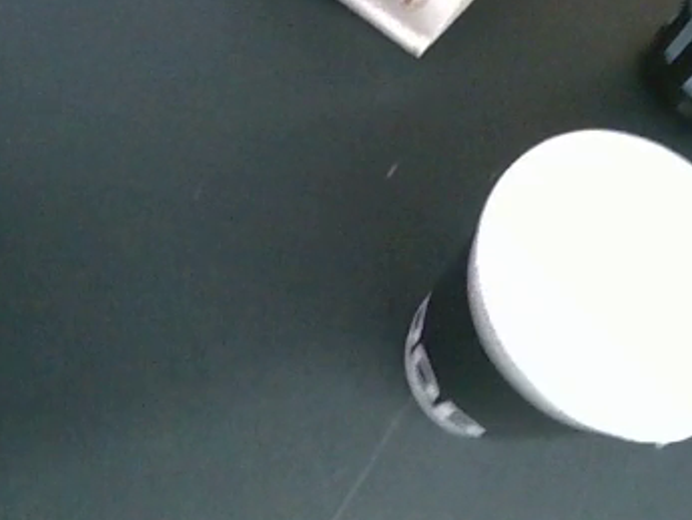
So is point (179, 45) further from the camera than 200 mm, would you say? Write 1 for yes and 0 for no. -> 1
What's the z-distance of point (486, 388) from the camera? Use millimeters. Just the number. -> 237
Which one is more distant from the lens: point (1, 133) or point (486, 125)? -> point (486, 125)
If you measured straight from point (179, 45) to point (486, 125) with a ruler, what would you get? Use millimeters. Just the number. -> 139
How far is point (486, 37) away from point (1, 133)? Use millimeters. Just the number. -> 218
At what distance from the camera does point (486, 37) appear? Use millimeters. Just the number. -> 372
